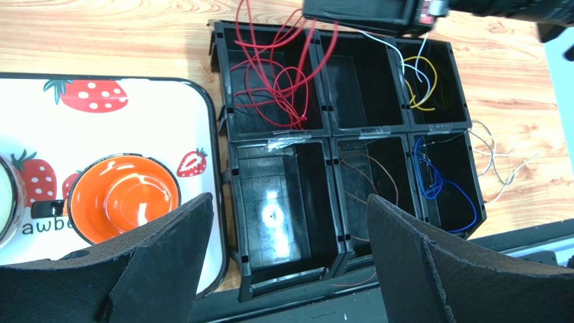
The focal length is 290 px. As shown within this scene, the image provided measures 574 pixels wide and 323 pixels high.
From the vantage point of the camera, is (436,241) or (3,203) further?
(3,203)

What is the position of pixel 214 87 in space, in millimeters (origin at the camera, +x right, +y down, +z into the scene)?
(-103, -103, 392)

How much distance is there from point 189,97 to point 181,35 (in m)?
0.091

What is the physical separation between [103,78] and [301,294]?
0.367 m

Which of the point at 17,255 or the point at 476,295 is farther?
the point at 17,255

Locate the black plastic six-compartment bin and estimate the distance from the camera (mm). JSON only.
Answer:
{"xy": [323, 128], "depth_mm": 342}

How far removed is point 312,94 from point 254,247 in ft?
0.681

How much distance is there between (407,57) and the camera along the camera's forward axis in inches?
19.59

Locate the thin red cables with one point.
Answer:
(269, 85)

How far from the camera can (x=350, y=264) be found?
0.373m

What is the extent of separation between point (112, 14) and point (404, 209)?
455 mm

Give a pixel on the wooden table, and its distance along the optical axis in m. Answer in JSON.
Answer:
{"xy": [101, 34], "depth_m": 0.354}

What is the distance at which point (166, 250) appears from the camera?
92mm

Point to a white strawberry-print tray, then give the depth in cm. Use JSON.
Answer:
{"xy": [101, 135], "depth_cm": 33.4}

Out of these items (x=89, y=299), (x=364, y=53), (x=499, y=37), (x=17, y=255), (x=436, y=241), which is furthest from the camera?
(x=499, y=37)

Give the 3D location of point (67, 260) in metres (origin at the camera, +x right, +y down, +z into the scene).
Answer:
(-0.051, 0.022, 0.066)

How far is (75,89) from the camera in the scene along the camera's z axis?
1.079 feet

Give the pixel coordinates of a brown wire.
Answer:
(367,178)

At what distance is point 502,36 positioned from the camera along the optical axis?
2.084 feet

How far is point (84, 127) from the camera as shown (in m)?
0.329

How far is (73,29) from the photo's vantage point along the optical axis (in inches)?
13.53

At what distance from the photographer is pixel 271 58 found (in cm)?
42.1
